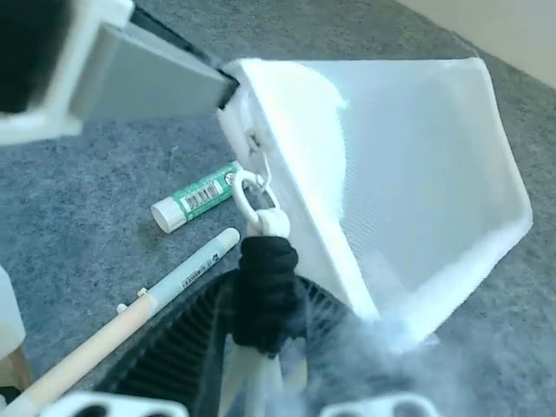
Query: Which is the more distant of the white pen near 187,268 and the beige pencil near 77,356?
Result: the white pen
Query: Which one is deeper in the image, the surface at 174,89 or the green-and-white glue stick near 201,198?
Result: the green-and-white glue stick near 201,198
Query: For this photo, is the surface at 221,310 or the surface at 191,101 closer to the camera?
Result: the surface at 221,310
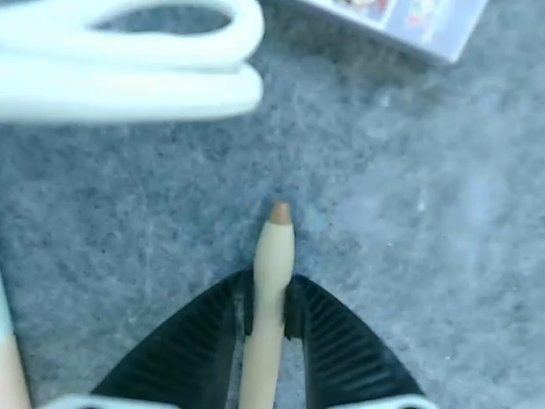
Query: Which is the more distant of the surface at 106,404 and the surface at 296,153?
Result: the surface at 296,153
Query: For this photo, is the surface at 366,382 or the surface at 300,331 closer to the camera?
Result: the surface at 366,382
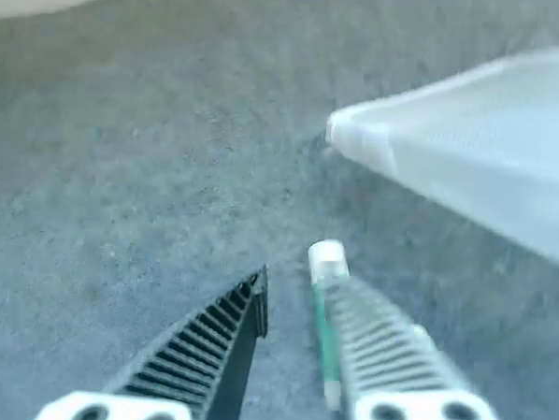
Query: Which is the more distant of the surface at 525,220 and the surface at 100,358?
Result: the surface at 100,358
Query: For this photo, is the surface at 435,22 or the surface at 50,54 closer to the camera?
Result: the surface at 435,22
